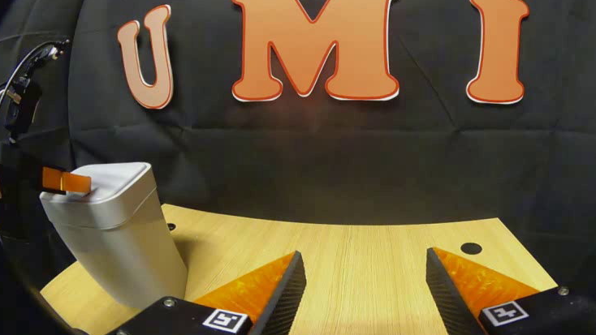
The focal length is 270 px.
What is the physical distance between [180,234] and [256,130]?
1.241ft

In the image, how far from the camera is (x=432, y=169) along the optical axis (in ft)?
1.643

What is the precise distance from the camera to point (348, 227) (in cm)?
62.1

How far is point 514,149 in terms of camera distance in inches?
16.80

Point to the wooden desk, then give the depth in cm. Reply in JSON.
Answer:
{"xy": [362, 311], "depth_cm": 36.8}

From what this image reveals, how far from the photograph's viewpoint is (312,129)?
20.33 inches

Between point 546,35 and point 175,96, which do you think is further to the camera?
point 175,96

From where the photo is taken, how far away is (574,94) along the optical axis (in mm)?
313

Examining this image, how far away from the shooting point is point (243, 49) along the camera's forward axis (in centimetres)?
47.1

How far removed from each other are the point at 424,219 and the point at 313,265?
0.298m

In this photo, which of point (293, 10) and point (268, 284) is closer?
point (268, 284)

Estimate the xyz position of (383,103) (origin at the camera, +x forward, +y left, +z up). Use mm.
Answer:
(453, -159, 136)

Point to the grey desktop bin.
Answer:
(110,238)

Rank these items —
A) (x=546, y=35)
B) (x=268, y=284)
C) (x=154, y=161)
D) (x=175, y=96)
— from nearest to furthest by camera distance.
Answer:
(x=268, y=284)
(x=546, y=35)
(x=175, y=96)
(x=154, y=161)

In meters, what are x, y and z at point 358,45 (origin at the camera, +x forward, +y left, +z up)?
(0.408, -0.101, 0.249)

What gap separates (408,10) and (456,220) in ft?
1.858

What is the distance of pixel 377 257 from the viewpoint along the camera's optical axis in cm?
50.1

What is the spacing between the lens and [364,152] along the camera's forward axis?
0.515 m

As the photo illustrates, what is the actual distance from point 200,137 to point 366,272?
1.644 ft
